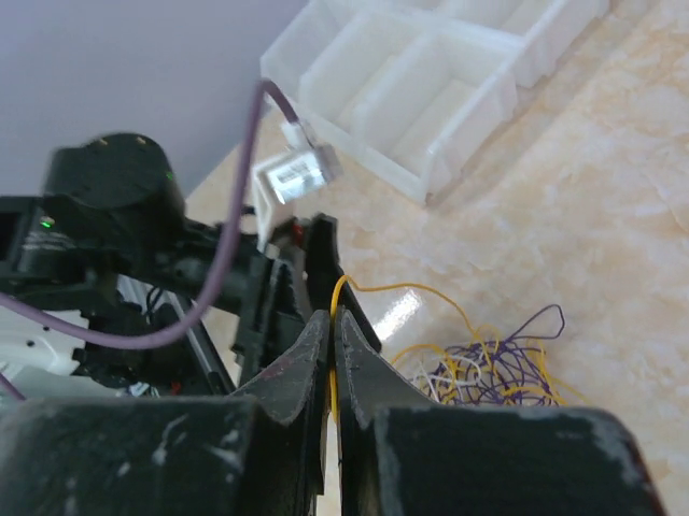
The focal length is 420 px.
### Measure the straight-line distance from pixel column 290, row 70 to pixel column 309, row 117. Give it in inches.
4.7

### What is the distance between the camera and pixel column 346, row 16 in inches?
24.3

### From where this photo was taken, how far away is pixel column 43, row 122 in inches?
22.9

